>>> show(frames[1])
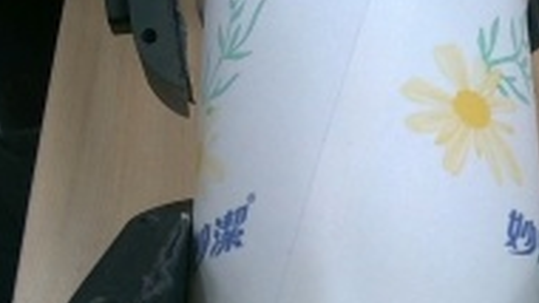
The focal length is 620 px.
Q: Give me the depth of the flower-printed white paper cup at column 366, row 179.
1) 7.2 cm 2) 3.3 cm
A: 1
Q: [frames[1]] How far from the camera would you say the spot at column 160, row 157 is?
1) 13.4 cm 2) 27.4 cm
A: 2
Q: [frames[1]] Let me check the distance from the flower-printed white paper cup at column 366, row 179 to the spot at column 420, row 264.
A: 1.2 cm.
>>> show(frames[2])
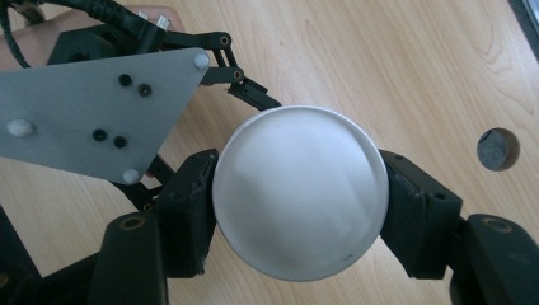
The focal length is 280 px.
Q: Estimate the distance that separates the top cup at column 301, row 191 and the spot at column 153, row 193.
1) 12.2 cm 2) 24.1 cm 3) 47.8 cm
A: 1
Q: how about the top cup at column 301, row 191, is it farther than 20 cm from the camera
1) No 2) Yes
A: 1
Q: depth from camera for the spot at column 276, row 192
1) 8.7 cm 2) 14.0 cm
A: 1
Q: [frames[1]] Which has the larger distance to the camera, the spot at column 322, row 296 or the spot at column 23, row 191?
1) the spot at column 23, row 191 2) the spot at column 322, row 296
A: 1
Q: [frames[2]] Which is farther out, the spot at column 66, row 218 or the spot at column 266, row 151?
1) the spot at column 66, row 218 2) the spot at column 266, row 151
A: 1
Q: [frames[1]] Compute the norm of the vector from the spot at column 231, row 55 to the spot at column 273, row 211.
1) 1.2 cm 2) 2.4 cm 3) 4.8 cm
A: 2
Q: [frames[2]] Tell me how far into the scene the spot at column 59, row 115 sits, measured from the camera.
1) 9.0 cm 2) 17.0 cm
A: 1
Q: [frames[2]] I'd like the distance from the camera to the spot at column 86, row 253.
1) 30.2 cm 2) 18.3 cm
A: 1
